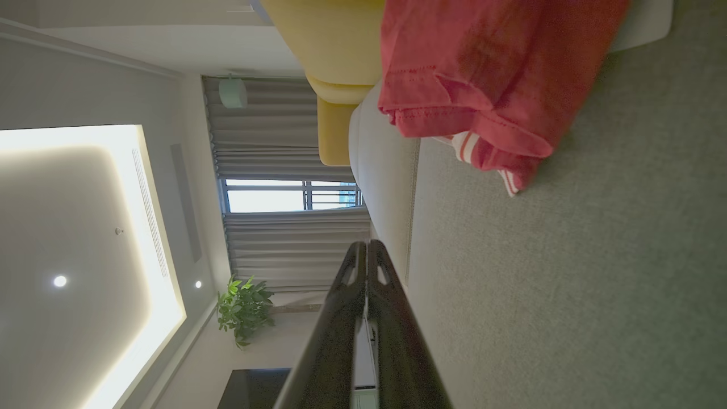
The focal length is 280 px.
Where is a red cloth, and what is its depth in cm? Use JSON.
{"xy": [488, 74], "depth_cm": 11.1}
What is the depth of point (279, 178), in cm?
374.1
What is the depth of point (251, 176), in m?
3.70
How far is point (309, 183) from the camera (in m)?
3.92
